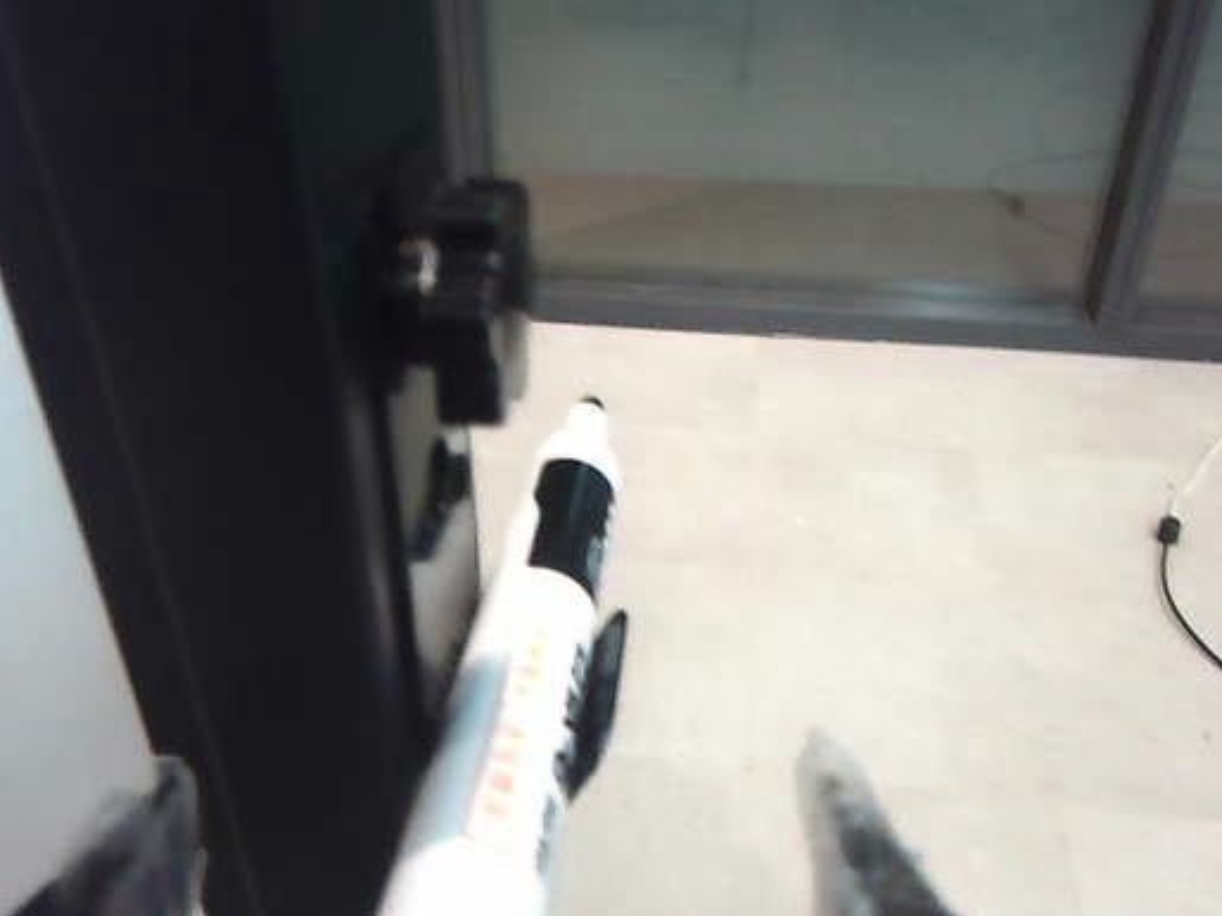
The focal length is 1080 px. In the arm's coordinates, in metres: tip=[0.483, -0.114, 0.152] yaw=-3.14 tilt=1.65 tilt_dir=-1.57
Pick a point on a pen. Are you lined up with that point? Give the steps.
Pen: pixel (530, 687)
Going straight down, the gripper lands at: (502, 837)
Gap right in the picture: about 0.001 m
Gap up in the picture: about 0.020 m
Picture right, in the arm's axes = (cos(yaw), sin(yaw)) = (cos(-3.14), sin(-3.14)) = (-1.000, -0.002)
Picture up, in the arm's axes = (-sin(yaw), cos(yaw)) = (0.002, -1.000)
Move = gap right * picture right + gap up * picture up = 0.001 * (-1.000, -0.002) + 0.020 * (0.002, -1.000) = (-0.001, -0.020) m
New position = tip + move = (0.483, -0.114) + (-0.001, -0.020) = (0.482, -0.134) m
Distance to move = sqrt((-0.001)^2 + (-0.020)^2) = 0.02002 m
Lined up (within 0.02 m)? 0.02002 >= 0.02, so no
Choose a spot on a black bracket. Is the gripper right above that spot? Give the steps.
Black bracket: pixel (459, 295)
Going straight down, the gripper lands at: (502, 837)
Gap right in the picture: about -0.004 m
Gap up in the picture: about 0.016 m
Picture right, in the arm's axes = (cos(yaw), sin(yaw)) = (cos(-3.14), sin(-3.14)) = (-1.000, -0.002)
Picture up, in the arm's axes = (-sin(yaw), cos(yaw)) = (0.002, -1.000)
Move = gap right * picture right + gap up * picture up = -0.004 * (-1.000, -0.002) + 0.016 * (0.002, -1.000) = (0.004, -0.016) m
New position = tip + move = (0.483, -0.114) + (0.004, -0.016) = (0.487, -0.130) m
Distance to move = sqrt(0.004^2 + (-0.016)^2) = 0.016 m
Lined up (within 0.02 m)? 0.016 < 0.02, so yes
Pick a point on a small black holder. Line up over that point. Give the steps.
Small black holder: pixel (594, 698)
Going straight down, the gripper lands at: (502, 837)
Gap right in the picture: about 0.007 m
Gap up in the picture: about 0.022 m
Picture right, in the arm's axes = (cos(yaw), sin(yaw)) = (cos(-3.14), sin(-3.14)) = (-1.000, -0.002)
Picture up, in the arm's axes = (-sin(yaw), cos(yaw)) = (0.002, -1.000)
Move = gap right * picture right + gap up * picture up = 0.007 * (-1.000, -0.002) + 0.022 * (0.002, -1.000) = (-0.007, -0.022) m
New position = tip + move = (0.483, -0.114) + (-0.007, -0.022) = (0.476, -0.136) m
Distance to move = sqrt((-0.007)^2 + (-0.022)^2) = 0.023 m
Lined up to begin with (within 0.02 m)? 0.023 >= 0.02, so no
